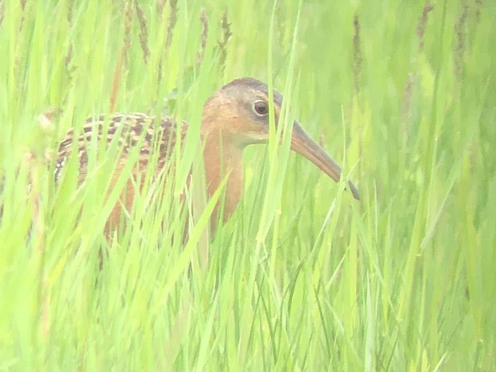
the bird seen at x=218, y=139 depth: 68.8 cm
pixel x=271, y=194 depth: 51.8 cm
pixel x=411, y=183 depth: 60.8 cm
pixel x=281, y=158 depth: 51.5 cm
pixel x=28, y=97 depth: 61.1 cm
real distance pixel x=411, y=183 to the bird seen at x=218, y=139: 13.0 cm
